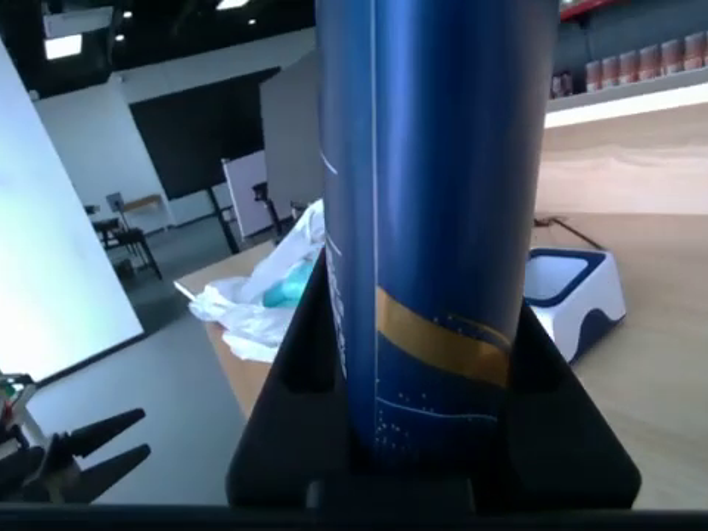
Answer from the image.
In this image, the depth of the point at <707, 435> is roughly 30.0 centimeters.
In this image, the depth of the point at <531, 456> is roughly 6.8 centimeters.
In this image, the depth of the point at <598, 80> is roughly 198.3 centimeters.
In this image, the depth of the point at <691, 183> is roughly 59.3 centimeters.
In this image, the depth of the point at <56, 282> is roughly 386.7 centimeters.
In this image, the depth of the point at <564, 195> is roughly 76.1 centimeters.
